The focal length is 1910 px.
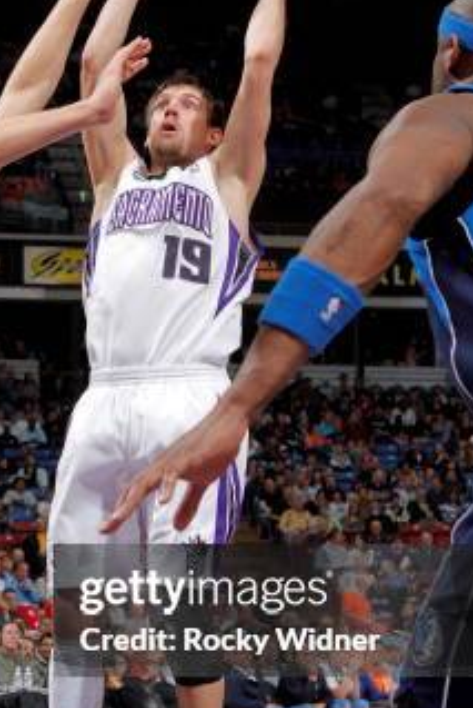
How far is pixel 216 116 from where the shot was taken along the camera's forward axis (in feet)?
21.6

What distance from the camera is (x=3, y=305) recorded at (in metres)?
29.4

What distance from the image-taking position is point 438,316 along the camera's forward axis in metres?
3.65

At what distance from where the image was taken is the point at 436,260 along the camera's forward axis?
360 centimetres

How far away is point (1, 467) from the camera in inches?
891

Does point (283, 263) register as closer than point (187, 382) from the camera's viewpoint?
No

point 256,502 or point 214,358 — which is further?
point 256,502

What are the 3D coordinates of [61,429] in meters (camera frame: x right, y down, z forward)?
(-2.24, 0.96, 24.34)

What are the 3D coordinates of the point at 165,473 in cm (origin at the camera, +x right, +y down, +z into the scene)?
(-12, 20, 322)

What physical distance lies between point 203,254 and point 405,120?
8.88ft

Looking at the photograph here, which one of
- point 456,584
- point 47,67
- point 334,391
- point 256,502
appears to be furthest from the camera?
point 334,391

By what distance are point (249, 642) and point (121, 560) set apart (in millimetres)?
9816

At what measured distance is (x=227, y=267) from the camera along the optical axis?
615cm

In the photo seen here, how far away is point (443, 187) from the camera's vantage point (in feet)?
11.0

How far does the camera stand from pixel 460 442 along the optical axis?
25.6m

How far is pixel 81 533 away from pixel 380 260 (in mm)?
2762

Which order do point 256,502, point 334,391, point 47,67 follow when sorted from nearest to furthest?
point 47,67 → point 256,502 → point 334,391

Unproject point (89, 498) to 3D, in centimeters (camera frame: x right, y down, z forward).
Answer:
(-46, 45, 593)

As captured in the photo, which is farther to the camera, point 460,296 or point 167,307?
point 167,307

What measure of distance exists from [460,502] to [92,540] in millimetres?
17390

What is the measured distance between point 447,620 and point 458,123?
2.96ft

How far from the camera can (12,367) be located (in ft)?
88.0

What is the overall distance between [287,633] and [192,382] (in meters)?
10.6
